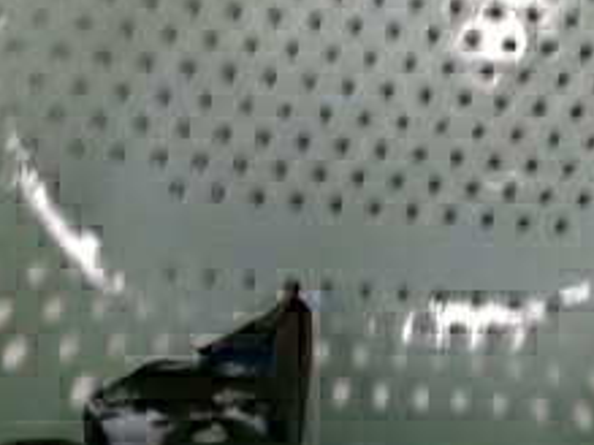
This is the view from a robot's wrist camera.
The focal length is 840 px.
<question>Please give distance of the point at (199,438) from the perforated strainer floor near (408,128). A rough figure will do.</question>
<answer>4 in</answer>
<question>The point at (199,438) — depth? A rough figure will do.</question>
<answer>4 in</answer>
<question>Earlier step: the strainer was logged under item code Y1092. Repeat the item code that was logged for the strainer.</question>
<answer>Y1092</answer>
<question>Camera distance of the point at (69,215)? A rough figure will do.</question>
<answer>8 in</answer>
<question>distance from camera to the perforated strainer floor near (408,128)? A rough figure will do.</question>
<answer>7 in</answer>
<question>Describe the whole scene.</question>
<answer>A pale grey-green surface dotted with rows of small holes fills most of the view, with bright glare along its curved edges. A dark, pointed gripper part reaches in from the bottom, left of centre.</answer>
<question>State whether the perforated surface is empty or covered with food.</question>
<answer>Empty of food.</answer>
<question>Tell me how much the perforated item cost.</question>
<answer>Can't tell from the photo.</answer>
